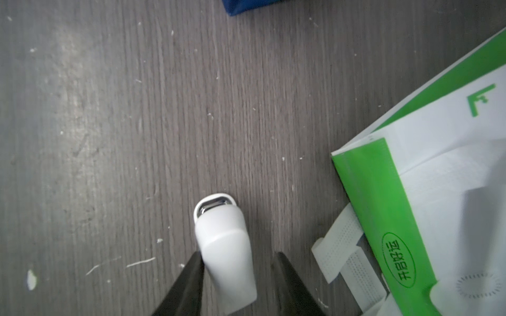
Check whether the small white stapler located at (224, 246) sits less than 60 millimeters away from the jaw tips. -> Yes
